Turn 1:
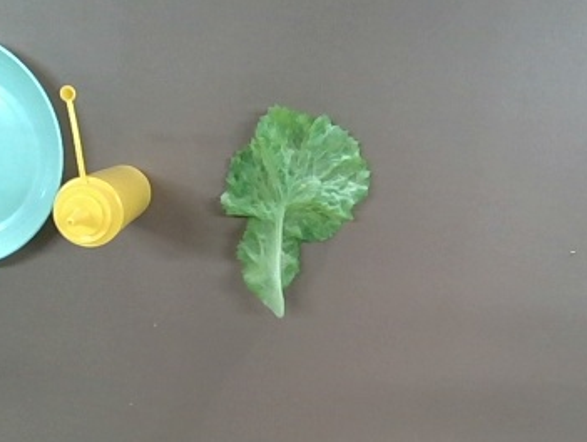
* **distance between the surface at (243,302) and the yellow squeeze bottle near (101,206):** 20.2 cm
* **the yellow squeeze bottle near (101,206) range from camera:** 42.1 cm
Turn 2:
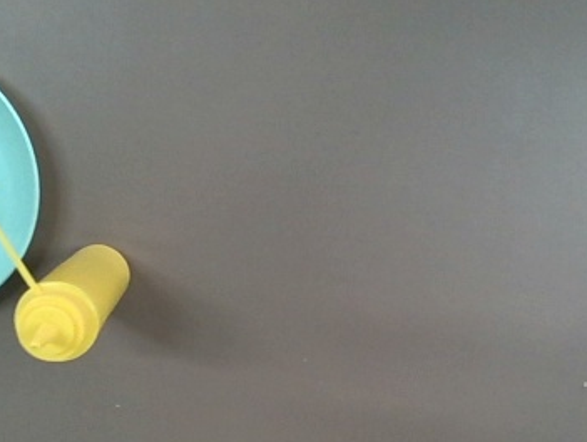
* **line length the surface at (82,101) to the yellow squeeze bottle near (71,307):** 19.2 cm
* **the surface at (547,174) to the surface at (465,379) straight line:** 17.0 cm
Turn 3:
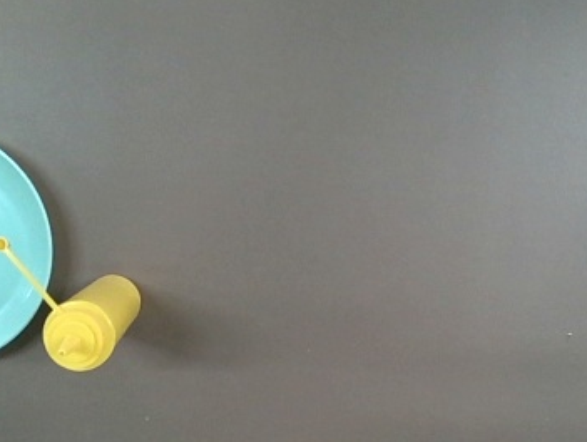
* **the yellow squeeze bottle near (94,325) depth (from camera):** 40.2 cm
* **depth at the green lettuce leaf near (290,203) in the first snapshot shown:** 55.4 cm
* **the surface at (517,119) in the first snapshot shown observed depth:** 57.2 cm
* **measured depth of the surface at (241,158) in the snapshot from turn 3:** 55.3 cm
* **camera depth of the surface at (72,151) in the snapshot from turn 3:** 54.6 cm
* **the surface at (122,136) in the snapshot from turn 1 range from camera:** 56.4 cm
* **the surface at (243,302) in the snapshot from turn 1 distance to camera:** 58.6 cm
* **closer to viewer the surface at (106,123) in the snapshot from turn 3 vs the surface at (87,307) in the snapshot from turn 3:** The surface at (87,307) in the snapshot from turn 3
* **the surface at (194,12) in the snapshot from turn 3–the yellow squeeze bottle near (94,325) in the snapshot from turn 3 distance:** 28.2 cm
